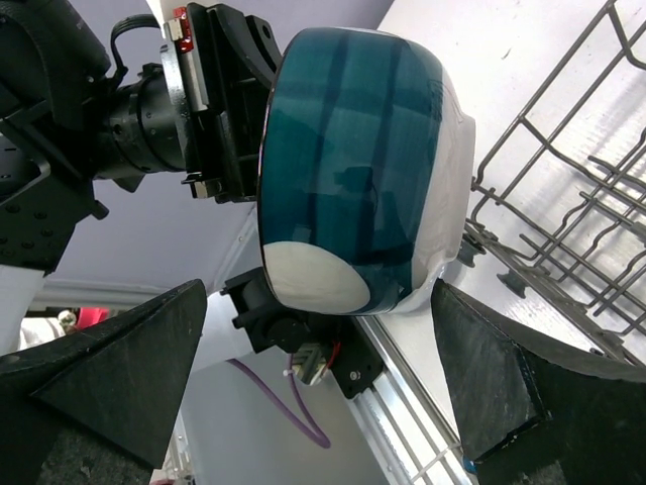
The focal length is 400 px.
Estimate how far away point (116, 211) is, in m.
0.618
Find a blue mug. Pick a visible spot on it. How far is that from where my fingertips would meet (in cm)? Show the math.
Where the fingertips would meet: pixel (316, 289), depth ≈ 14.9 cm
Blue mug: pixel (366, 157), depth ≈ 11.4 cm
Forward = object depth - fingertip depth = 11.4 - 14.9 = -3.5 cm
Right of the fingertips ≈ 1.6 cm
Down from the fingertips ≈ -4.2 cm
Distance = √(forward² + right² + down²) = √((-3.5)² + 1.6² + (-4.2)²) = 5.7 cm
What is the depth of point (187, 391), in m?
0.806
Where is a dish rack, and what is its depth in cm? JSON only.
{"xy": [561, 217], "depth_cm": 34.4}
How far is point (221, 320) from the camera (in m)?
0.413
